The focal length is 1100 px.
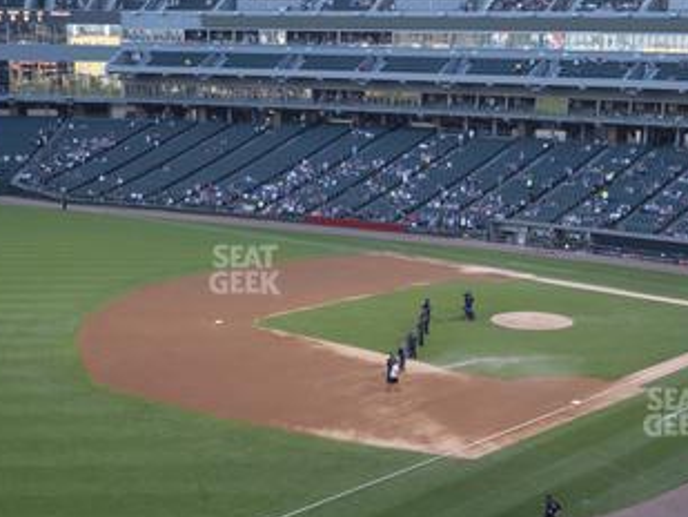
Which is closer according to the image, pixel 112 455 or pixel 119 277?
pixel 112 455

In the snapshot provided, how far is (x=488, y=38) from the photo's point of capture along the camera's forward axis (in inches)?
3125

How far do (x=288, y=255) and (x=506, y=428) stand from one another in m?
31.4

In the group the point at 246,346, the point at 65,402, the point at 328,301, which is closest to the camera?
the point at 65,402

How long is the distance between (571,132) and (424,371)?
43.9 meters

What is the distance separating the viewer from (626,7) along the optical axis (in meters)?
74.4

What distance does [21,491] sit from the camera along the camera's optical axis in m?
26.1

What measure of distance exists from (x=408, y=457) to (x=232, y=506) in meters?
5.27

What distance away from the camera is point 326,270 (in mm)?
56159

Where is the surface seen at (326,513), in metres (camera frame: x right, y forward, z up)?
(-0.40, 25.02, -5.81)

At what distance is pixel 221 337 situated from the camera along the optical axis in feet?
138

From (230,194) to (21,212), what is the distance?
45.8 feet

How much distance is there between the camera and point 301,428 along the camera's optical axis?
102 feet

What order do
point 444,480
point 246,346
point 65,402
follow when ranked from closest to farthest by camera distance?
point 444,480 < point 65,402 < point 246,346

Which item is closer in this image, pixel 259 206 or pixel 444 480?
pixel 444 480

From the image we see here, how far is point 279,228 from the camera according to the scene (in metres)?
72.1

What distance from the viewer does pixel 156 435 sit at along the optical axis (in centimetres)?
3040

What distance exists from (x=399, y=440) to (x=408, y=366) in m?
7.72

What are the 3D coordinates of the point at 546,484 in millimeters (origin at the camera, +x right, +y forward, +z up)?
(4983, 26577, -5573)

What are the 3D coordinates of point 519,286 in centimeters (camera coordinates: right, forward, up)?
(842, 5214, -133)

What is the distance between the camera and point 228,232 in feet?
228

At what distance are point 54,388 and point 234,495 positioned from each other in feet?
35.6

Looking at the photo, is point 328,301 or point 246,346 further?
point 328,301
